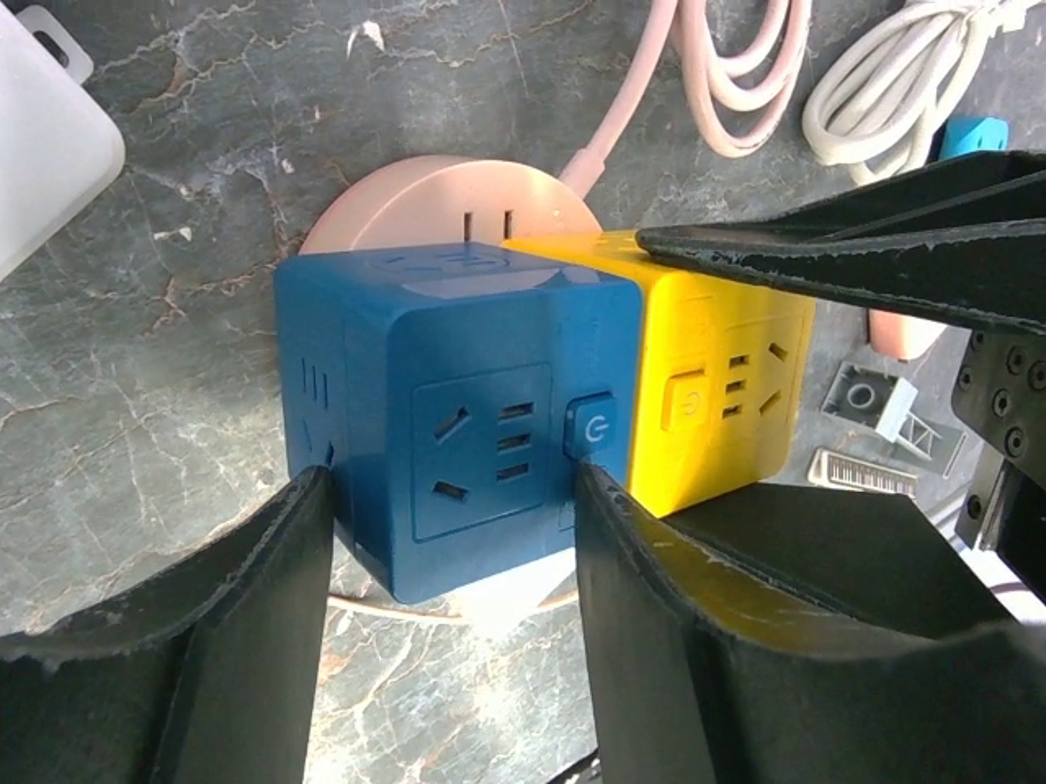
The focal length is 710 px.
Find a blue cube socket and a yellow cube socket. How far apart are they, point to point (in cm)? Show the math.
Blue cube socket: at (461, 343), depth ≈ 12.1 cm
Yellow cube socket: at (726, 330), depth ≈ 15.9 cm
Offset in the image plane ≈ 6.0 cm
Depth offset = 15.9 - 12.1 = 3.8 cm
Distance = sqrt(offset in the image plane^2 + depth offset^2) = sqrt(6.0^2 + 3.8^2) = 7.1 cm
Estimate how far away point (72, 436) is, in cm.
17.4
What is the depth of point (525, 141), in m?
0.223
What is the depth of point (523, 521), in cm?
14.1
